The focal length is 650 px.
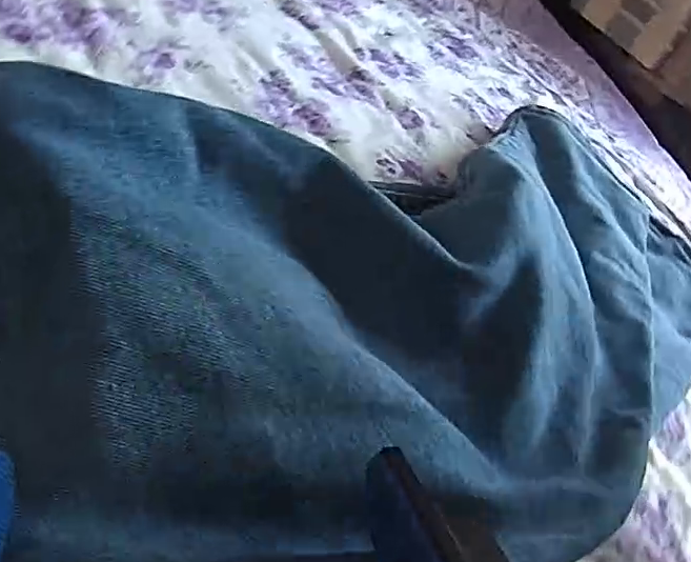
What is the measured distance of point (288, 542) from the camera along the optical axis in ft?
0.37

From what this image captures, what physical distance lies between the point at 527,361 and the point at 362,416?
0.07 m

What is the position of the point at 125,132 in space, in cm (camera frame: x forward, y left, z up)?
(14.4, 5.1, 3.6)

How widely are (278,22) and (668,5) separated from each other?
633mm

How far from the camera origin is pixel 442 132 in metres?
0.37

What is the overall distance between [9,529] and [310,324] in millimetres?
73

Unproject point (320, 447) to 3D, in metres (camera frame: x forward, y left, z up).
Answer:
(0.121, 0.004, -0.031)

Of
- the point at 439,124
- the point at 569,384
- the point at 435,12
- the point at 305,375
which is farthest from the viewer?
the point at 435,12

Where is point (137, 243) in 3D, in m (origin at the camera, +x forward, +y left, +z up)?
(0.122, 0.041, 0.007)

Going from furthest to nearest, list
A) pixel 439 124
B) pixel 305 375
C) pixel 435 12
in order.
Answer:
1. pixel 435 12
2. pixel 439 124
3. pixel 305 375

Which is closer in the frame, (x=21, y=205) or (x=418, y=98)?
(x=21, y=205)

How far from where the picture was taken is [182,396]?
113 millimetres

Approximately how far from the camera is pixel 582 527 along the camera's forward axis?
0.16 meters

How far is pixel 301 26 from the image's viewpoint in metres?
0.39

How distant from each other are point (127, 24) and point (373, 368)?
0.719 feet

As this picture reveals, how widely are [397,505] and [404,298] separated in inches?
3.08

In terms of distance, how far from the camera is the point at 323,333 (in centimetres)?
13.8

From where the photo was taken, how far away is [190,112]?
0.16 metres

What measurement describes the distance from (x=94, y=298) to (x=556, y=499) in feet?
0.42

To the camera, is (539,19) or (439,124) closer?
(439,124)

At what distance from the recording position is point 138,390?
0.361ft

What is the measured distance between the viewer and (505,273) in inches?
7.60
